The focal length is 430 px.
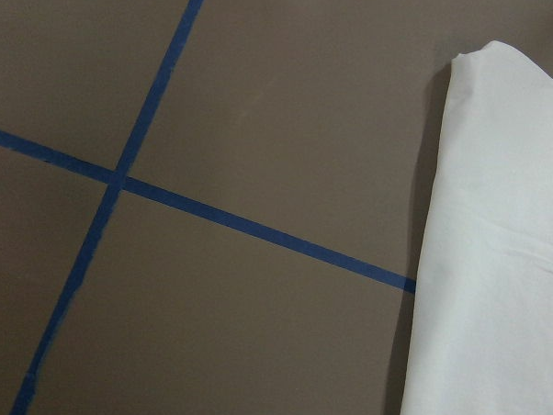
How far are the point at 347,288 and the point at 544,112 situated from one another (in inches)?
9.41

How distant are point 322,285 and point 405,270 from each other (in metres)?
0.068

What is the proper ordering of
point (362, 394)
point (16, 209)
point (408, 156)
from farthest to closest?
point (408, 156), point (362, 394), point (16, 209)

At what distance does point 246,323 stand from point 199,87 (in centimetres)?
17.5

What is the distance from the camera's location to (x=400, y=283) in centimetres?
32.3

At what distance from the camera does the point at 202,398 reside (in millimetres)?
279

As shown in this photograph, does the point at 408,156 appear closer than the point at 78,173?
No

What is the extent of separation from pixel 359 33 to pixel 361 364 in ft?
0.865

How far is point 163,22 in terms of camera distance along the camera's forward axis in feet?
1.057

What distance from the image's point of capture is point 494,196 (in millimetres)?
351

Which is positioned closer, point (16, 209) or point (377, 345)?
point (16, 209)

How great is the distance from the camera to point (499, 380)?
1.056ft

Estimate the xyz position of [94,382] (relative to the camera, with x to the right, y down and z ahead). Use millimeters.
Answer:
(-115, 111, 267)

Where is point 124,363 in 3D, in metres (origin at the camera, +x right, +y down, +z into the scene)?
(-0.098, 0.100, 0.273)

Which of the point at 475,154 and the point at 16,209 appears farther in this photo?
the point at 475,154

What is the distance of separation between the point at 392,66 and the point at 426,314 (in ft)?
0.664

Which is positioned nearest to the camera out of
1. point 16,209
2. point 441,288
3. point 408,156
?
point 16,209

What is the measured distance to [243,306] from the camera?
0.296 m

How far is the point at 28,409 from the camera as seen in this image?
25.7cm

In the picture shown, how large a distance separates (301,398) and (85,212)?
0.634 feet

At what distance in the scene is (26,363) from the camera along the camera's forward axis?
261mm

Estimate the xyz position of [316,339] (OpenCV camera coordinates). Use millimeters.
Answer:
(28, 94, 302)

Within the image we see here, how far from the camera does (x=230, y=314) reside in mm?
293
